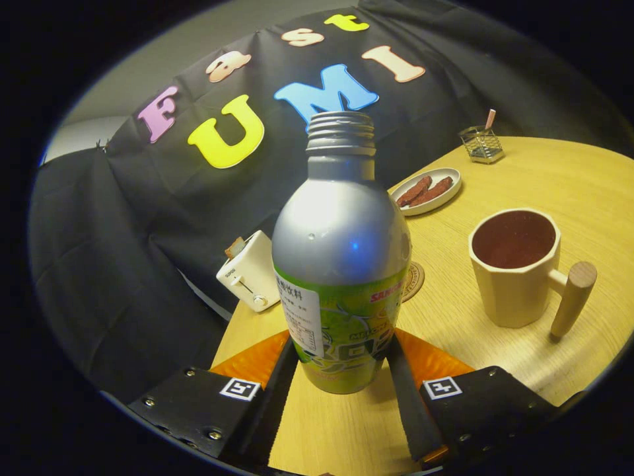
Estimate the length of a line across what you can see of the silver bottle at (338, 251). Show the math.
Physical span ≈ 5.6 cm
Edge pixels: (274, 264), (409, 239)
Span in the image = sqrt((409 - 274)^2 + (264 - 239)^2) = 137 px
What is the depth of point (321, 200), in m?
0.08
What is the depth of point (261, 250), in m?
0.48
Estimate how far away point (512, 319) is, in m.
0.13
